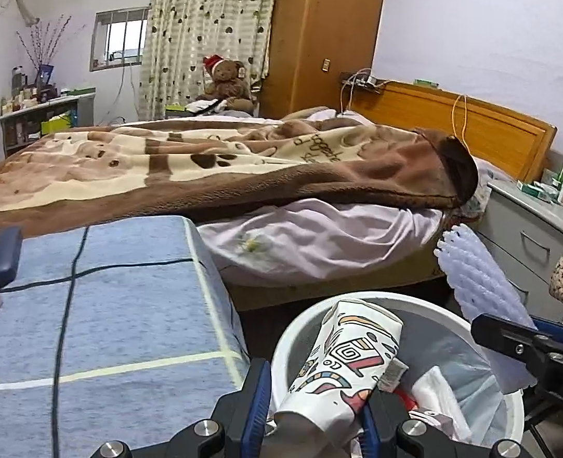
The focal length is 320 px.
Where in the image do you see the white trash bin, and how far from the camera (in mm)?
(287,336), 268 mm

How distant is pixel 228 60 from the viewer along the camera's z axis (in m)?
2.334

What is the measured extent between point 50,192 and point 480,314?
909 millimetres

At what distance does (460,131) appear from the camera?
3.988 feet

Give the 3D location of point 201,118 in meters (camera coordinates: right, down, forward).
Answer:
(-0.426, -0.594, 1.604)

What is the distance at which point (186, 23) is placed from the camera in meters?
2.098

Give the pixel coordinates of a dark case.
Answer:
(4,255)

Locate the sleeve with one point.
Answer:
(477,284)

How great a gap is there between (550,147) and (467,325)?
3.595 ft

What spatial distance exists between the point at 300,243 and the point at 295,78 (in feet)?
5.296

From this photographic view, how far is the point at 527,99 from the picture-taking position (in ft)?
3.119

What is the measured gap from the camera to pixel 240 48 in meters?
2.340

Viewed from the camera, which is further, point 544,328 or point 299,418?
point 544,328

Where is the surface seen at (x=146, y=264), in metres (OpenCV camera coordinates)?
(-0.161, 0.037, 0.357)

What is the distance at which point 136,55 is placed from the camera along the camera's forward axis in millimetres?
2148

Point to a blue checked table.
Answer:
(56, 362)

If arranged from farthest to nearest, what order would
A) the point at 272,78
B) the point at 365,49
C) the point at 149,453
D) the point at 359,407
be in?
the point at 272,78, the point at 365,49, the point at 359,407, the point at 149,453

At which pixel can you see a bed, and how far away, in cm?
(238,164), 92.4 cm

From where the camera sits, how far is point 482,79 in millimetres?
1162

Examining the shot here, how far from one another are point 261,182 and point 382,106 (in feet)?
4.698

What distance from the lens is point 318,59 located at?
6.150 feet

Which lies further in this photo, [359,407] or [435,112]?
[435,112]

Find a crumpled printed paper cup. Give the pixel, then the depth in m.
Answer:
[342, 383], 0.090 m
